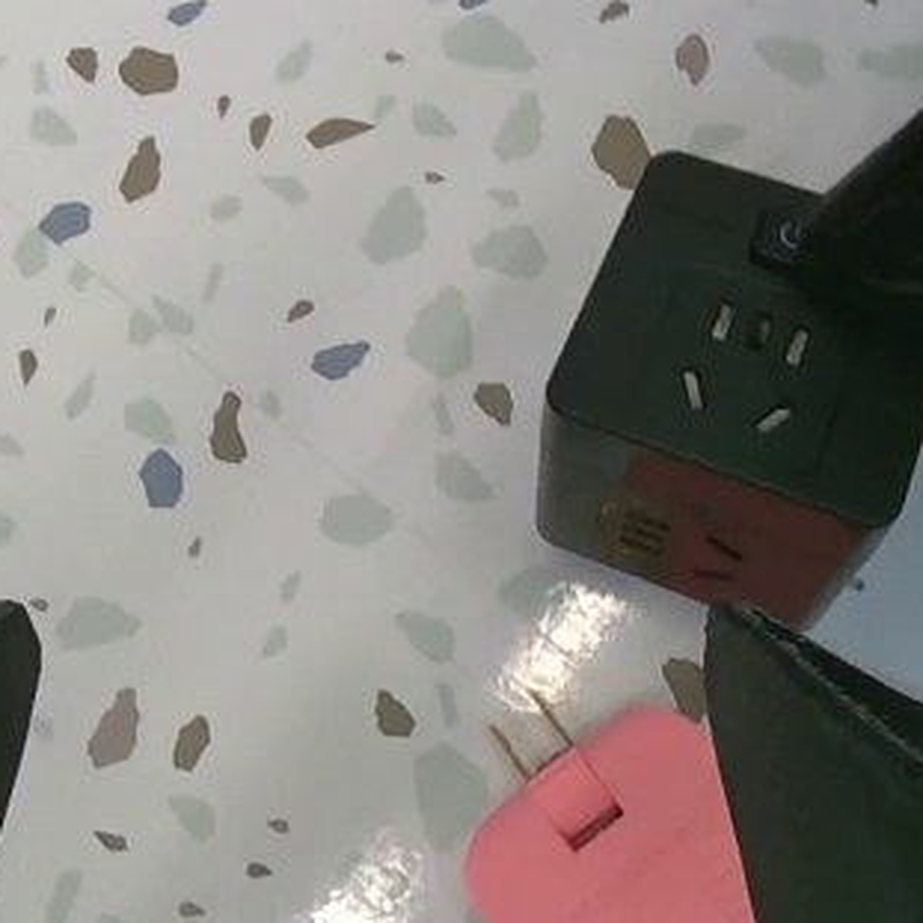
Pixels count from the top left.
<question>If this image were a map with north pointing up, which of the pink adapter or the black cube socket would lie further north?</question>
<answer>The black cube socket.</answer>
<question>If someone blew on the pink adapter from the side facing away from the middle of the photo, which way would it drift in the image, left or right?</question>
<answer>Left.</answer>
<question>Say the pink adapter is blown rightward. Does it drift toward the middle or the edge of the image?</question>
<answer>The edge.</answer>
